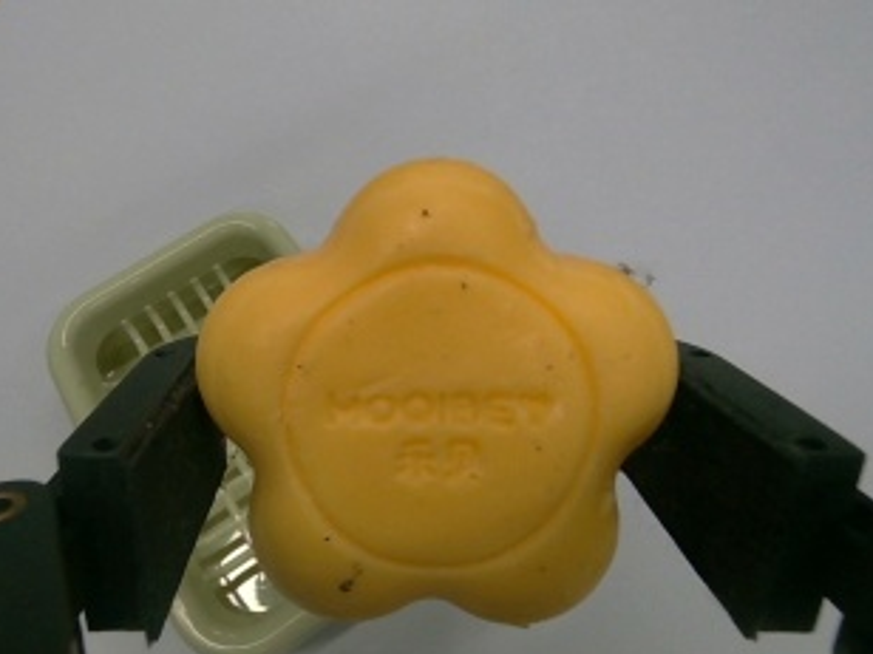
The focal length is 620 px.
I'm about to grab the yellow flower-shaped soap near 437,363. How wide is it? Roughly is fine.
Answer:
About 2 in across.
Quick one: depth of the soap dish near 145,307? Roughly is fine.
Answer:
Approximately 8 in.
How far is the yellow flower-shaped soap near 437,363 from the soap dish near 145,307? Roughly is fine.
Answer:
Approximately 6 in.
